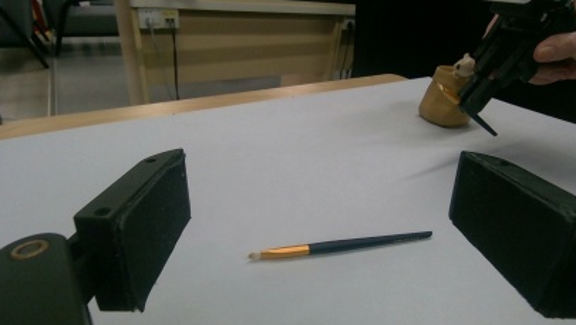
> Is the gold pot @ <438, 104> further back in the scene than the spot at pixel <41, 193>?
yep
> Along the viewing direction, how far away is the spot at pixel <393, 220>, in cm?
It's roughly 27.4 cm from the lens.
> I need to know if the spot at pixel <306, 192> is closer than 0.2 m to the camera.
nope
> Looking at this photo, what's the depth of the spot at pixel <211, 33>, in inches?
I'd estimate 60.9 in.
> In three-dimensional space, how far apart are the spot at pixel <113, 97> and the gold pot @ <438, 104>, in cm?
Best guess: 233.3 cm.
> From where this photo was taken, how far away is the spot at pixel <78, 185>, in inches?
That's 10.8 in.
